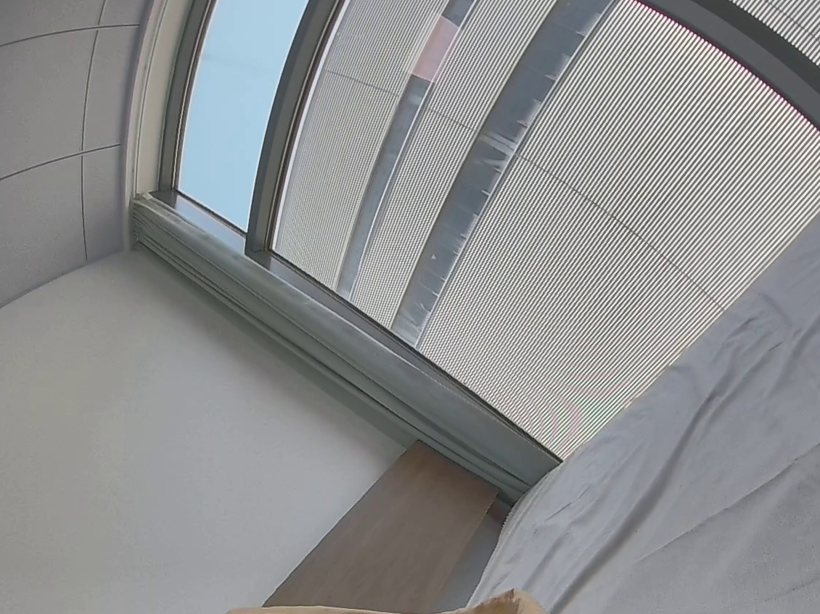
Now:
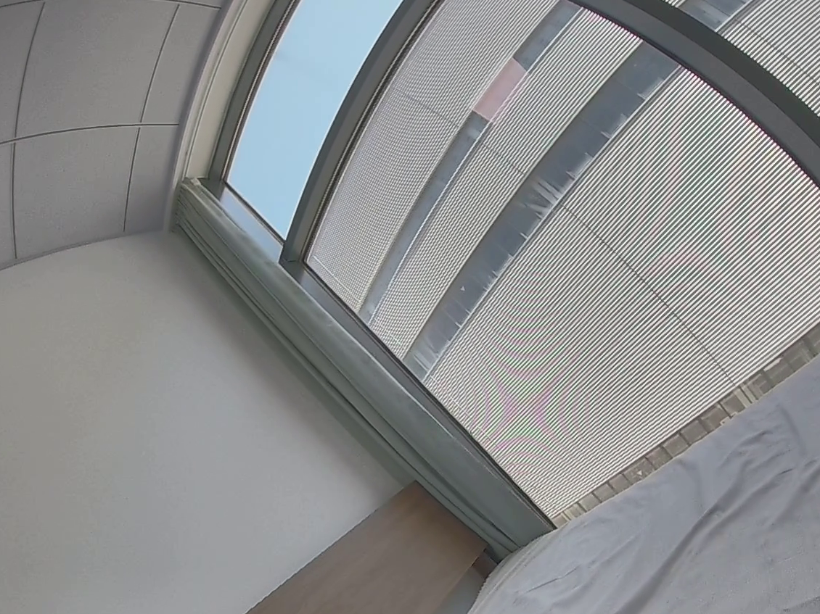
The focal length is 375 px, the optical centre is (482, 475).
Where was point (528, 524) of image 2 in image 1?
[537, 463]
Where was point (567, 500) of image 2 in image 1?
[572, 438]
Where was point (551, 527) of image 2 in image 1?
[559, 461]
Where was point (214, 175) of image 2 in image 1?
[164, 185]
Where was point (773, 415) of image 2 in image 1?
[756, 302]
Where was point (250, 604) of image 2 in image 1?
[277, 584]
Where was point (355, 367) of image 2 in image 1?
[338, 338]
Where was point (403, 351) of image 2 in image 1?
[388, 320]
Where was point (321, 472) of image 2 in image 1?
[324, 447]
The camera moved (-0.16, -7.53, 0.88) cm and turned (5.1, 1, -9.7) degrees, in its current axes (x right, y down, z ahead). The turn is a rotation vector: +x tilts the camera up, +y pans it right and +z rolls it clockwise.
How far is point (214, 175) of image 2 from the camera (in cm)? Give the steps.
Same point in image 1: (164, 185)
Lens distortion: too large to triangulate
Estimated depth ≈ 145.2 cm
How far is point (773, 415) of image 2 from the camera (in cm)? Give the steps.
Same point in image 1: (756, 302)
Lens distortion: too large to triangulate
Estimated depth ≈ 65.8 cm
